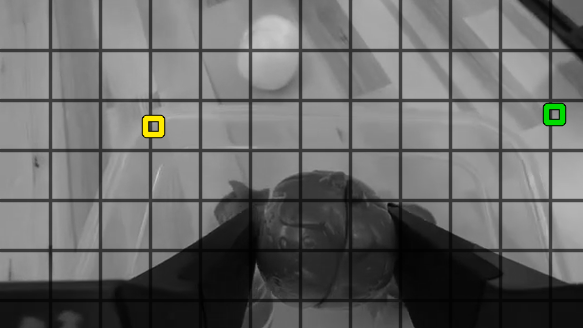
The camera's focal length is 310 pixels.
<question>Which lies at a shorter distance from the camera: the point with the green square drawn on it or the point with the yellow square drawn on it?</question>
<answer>Between the point with the green square drawn on it and the point with the yellow square drawn on it, the lens is nearest to the point with the yellow square drawn on it.</answer>
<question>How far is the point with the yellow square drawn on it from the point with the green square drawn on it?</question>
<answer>The direct distance between the point with the yellow square drawn on it and the point with the green square drawn on it works out to 26 cm.</answer>
